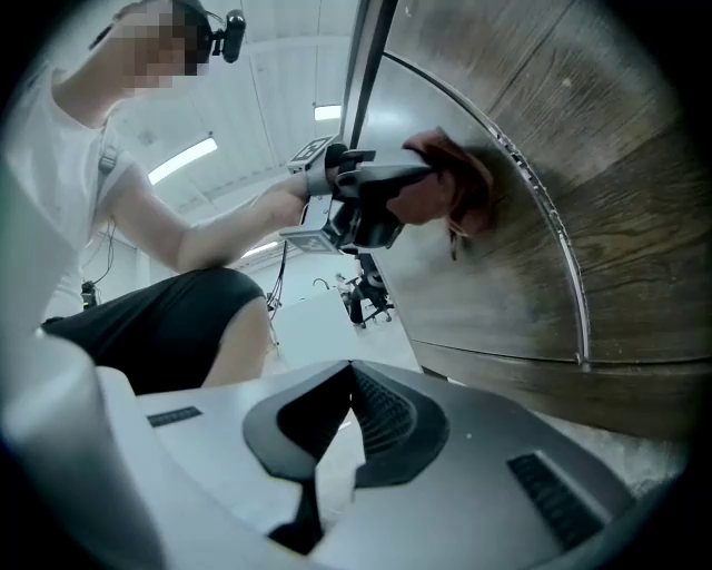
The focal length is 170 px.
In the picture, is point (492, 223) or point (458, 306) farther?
point (458, 306)

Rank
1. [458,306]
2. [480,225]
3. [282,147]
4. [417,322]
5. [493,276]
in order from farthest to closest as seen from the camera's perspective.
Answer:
[282,147] → [417,322] → [458,306] → [493,276] → [480,225]

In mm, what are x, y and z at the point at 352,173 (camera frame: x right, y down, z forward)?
(-2, -112, 157)

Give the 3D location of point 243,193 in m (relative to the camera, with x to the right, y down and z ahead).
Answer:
(-2.016, -1.605, 2.539)

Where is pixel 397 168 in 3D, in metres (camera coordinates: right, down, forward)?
(0.041, -0.106, 0.139)

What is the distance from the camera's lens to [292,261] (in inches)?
197.61

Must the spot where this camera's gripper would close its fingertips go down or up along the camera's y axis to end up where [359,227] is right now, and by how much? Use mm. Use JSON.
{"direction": "up", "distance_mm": 116}

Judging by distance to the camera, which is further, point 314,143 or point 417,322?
point 417,322

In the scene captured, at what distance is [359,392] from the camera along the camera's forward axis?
0.310ft

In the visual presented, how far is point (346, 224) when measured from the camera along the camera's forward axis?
7.25 inches

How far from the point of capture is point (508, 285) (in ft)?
0.475

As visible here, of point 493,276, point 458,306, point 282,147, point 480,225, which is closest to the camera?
point 480,225

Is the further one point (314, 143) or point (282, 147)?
point (282, 147)

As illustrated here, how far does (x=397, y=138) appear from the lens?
0.681 ft

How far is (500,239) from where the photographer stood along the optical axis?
0.140m

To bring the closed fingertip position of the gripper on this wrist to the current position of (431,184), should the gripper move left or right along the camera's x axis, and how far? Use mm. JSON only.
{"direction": "right", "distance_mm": 75}

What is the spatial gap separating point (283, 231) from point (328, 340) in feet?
5.010

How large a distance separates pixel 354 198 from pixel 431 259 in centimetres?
15.8

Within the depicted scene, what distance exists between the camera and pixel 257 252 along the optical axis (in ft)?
14.570

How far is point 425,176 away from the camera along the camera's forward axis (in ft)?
0.431

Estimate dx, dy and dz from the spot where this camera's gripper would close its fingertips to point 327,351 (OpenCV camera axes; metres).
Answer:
(-0.247, 0.618, 1.436)

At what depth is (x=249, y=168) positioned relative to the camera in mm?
2259

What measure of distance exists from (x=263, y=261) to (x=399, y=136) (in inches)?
215.75

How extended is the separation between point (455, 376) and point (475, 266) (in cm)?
23.4

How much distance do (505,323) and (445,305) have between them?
0.105 meters

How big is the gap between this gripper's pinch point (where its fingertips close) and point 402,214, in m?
0.139

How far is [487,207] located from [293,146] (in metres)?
3.223
